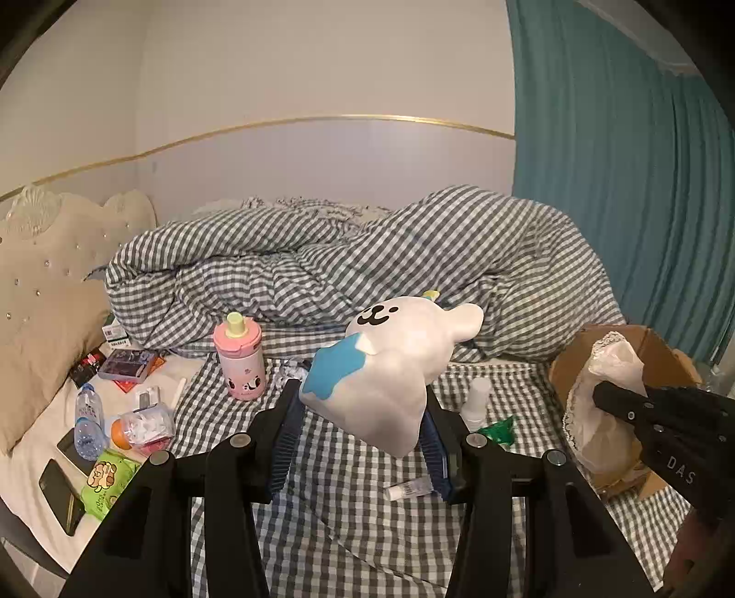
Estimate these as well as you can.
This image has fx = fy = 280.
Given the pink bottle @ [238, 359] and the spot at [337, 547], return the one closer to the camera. Closer: the spot at [337, 547]
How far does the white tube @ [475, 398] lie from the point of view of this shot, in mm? It's roughly 381 mm from the lens.
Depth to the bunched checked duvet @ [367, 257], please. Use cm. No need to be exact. Estimated at 48 cm.
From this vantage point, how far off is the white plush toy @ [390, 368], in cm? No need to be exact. It's roughly 8 cm from the lens.
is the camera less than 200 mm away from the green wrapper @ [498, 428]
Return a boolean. False
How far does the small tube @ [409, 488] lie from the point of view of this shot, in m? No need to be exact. The depth is 0.32 m.
